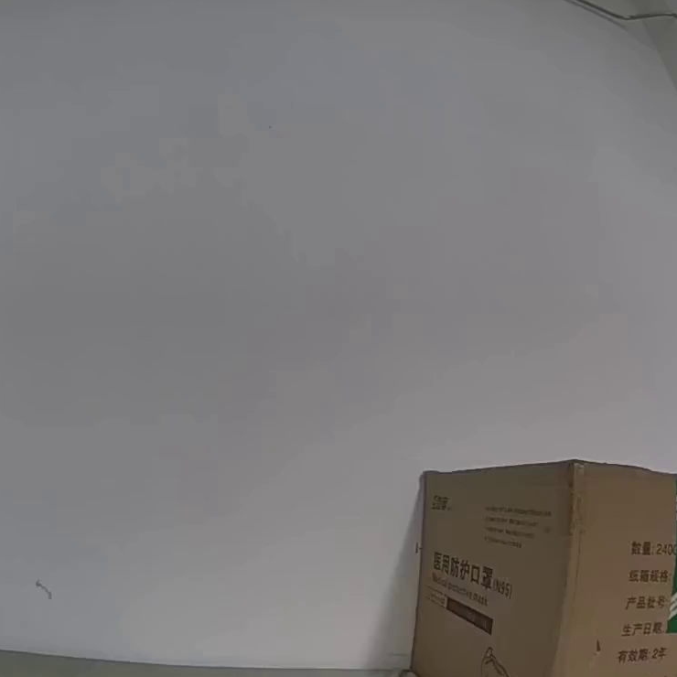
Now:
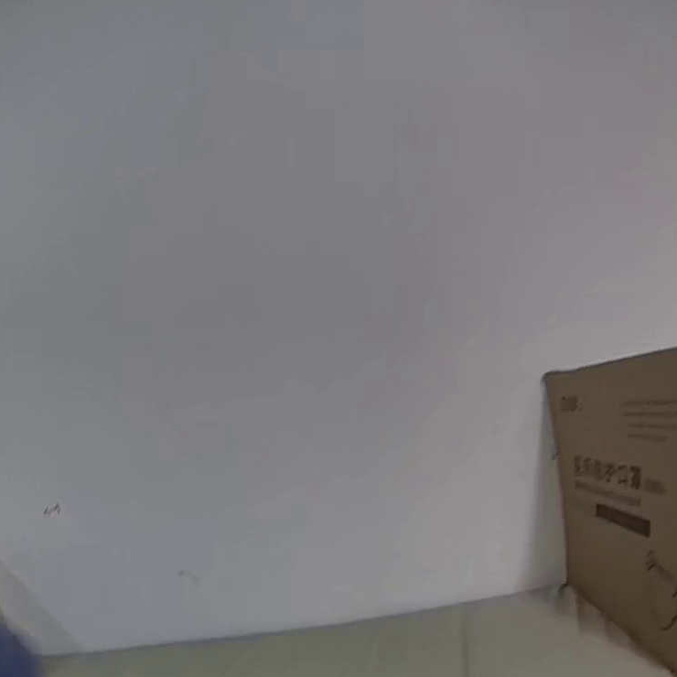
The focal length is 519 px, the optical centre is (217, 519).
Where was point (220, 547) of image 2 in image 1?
[80, 570]
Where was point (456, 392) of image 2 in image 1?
[335, 471]
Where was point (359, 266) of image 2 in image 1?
[274, 335]
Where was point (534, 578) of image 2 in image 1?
[379, 659]
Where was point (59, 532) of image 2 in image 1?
out of view
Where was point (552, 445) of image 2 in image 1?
[417, 538]
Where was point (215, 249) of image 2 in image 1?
[147, 286]
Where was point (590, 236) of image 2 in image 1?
[500, 356]
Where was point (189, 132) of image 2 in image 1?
[158, 171]
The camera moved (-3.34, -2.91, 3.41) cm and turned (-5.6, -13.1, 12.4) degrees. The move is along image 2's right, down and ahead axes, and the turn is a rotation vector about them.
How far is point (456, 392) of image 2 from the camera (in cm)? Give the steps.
In image 1: (335, 471)
Lens distortion: too large to triangulate
Depth ≈ 108.0 cm
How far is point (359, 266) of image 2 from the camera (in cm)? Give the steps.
In image 1: (274, 335)
Lens distortion: too large to triangulate
Depth ≈ 107.2 cm
